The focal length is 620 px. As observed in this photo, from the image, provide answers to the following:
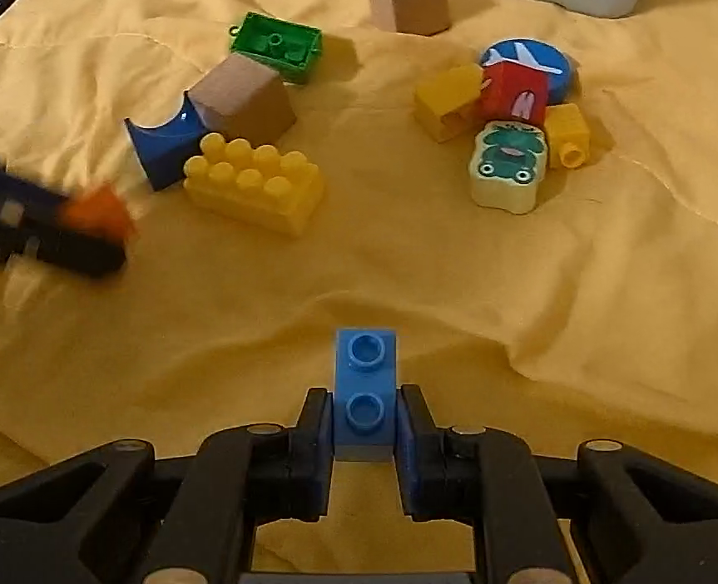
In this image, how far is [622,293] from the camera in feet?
0.594

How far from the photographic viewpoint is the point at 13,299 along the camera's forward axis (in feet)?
0.718

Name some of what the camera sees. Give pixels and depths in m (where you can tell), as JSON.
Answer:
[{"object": "cream block", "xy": [504, 164], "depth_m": 0.201}, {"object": "blue disc", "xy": [529, 56]}]

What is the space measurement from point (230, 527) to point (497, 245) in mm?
150

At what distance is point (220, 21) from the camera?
296 millimetres

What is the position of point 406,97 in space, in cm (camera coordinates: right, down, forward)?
(1.9, -7.9, 24.3)

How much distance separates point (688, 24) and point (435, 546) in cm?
26.1

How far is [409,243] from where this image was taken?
0.206 meters

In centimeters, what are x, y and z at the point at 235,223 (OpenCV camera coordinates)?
(-4.5, -2.5, 22.2)

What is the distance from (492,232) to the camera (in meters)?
0.203

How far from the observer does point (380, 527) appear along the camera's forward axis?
0.513ft

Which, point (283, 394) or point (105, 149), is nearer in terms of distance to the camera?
point (283, 394)

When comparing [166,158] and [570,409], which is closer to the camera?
[570,409]

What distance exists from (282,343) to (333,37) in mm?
158

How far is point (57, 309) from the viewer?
0.213m

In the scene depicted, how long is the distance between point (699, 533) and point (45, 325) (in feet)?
0.708

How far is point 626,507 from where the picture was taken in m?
0.071
